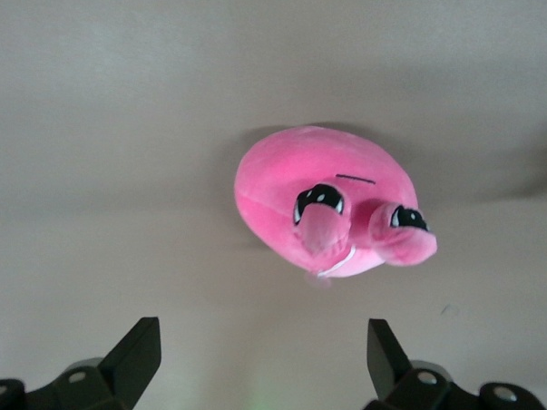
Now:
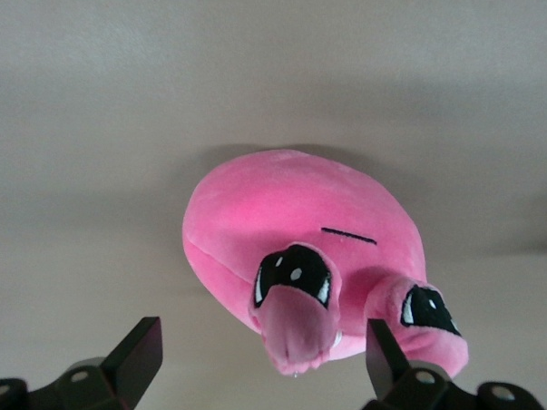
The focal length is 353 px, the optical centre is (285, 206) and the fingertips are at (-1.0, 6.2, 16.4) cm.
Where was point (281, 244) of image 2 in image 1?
[309, 186]
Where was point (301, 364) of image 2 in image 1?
[328, 249]
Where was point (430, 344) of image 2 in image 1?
[409, 235]
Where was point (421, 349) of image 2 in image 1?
[403, 239]
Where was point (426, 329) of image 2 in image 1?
[407, 228]
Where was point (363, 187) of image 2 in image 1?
[364, 147]
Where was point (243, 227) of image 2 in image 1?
[282, 179]
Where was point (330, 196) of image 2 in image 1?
[341, 153]
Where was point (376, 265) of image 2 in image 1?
[376, 197]
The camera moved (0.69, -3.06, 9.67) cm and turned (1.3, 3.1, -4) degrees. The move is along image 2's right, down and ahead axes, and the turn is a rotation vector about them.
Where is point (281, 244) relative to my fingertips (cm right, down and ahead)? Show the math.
In image 1: (309, 186)
Lens distortion: small
With the camera's turn undone = (309, 186) rotated by (-1.3, -3.1, 4) degrees = (291, 195)
Disparity in y = 195 - 244 = -49 px
Pixels from centre = 195 - 206 = -11 px
Depth = (focal length * move down - pixels from centre * move ahead) / disparity = (353 * (-3.06) - (-11) * 9.67) / (-49) = (-1080.18 - (-106.37)) / (-49) = -973.81 / (-49) = 19.9 cm
Right of the camera = (x - centre x) * depth / focal length = (281 - 285) * 19.9 / 353 = -0.2 cm
Down from the camera = (y - centre y) * depth / focal length = (244 - 206) * 19.9 / 353 = 2.1 cm
From the fingertips = (right, down, depth) - fingertips = (-0.2, 2.1, 19.9) - (-1.0, 6.2, 16.4) = (0.8, -4.1, 3.5) cm
Would closing now pinch that exact spot? no
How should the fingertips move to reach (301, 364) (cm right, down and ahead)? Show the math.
In image 1: (328, 249)
Lens distortion: small
With the camera's turn undone = (328, 249) rotated by (-1.3, -3.1, 4) degrees = (305, 259)
Disparity in y = 259 - 364 = -105 px
Pixels from centre = 259 - 206 = 53 px
Depth = (focal length * move down - pixels from centre * move ahead) / disparity = (353 * (-3.06) - 53 * 9.67) / (-105) = (-1080.18 - 512.51) / (-105) = -1592.69 / (-105) = 15.2 cm
Right of the camera = (x - centre x) * depth / focal length = (301 - 285) * 15.2 / 353 = 0.7 cm
Down from the camera = (y - centre y) * depth / focal length = (364 - 206) * 15.2 / 353 = 6.8 cm
From the fingertips = (right, down, depth) - fingertips = (0.7, 6.8, 15.2) - (-1.0, 6.2, 16.4) = (1.7, 0.6, -1.2) cm
Would closing now pinch that exact spot? yes
